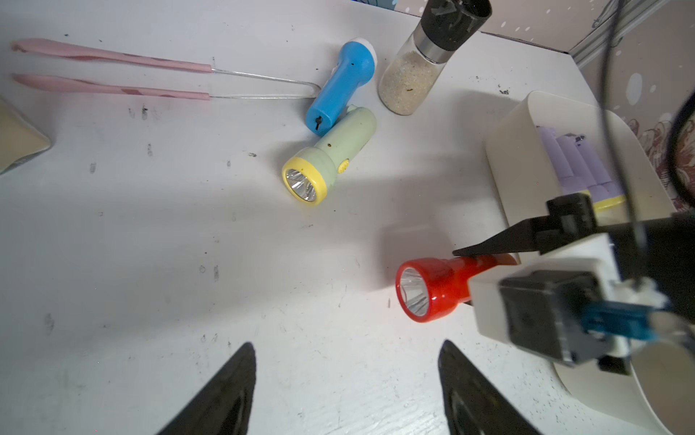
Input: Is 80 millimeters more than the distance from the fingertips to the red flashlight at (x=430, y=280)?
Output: no
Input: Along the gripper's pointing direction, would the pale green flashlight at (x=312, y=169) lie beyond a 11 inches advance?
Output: no
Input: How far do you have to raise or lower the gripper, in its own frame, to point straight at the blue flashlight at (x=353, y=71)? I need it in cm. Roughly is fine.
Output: up by 10
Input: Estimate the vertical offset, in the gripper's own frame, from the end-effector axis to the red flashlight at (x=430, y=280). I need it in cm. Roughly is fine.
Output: down by 4
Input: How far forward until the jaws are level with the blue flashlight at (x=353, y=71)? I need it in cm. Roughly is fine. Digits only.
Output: 25
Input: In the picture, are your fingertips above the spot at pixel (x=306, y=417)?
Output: yes
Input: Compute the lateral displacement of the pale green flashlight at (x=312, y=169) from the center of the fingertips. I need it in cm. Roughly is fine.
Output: left by 3
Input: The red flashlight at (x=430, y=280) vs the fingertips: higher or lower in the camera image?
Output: higher
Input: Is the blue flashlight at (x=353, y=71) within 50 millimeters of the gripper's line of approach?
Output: no
